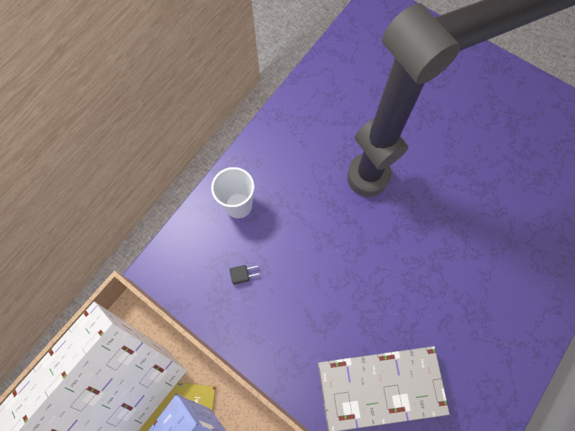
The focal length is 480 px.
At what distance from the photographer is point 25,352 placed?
138.8 cm

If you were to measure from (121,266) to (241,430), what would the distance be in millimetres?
901

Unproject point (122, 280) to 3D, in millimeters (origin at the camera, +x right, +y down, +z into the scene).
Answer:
(-245, 97, 716)

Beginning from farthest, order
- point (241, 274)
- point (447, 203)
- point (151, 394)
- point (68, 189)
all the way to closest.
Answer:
point (68, 189), point (447, 203), point (241, 274), point (151, 394)

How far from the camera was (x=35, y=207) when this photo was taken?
3.471ft

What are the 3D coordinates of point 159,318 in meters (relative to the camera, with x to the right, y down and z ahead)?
(-0.204, 0.165, 0.769)

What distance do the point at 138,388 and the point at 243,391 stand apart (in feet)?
0.519

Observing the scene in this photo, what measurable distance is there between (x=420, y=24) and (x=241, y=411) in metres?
0.581

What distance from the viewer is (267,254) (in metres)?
0.803

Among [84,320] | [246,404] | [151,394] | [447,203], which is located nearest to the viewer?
[84,320]

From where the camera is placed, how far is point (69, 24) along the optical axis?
0.850 metres

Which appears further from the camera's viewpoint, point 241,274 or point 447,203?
point 447,203

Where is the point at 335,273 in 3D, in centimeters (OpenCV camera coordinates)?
(7.9, 9.5, 79.2)

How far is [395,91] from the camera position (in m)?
0.557

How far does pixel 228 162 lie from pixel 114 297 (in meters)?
0.296

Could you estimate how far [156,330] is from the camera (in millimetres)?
763

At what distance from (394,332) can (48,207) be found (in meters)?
0.813

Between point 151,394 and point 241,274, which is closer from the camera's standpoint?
point 151,394

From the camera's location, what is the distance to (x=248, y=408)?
72.6 cm

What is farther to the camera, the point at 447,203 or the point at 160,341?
the point at 447,203

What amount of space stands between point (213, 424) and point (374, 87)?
0.636 m

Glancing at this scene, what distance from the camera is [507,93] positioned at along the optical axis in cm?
89.4

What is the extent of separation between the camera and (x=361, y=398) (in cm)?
69.6
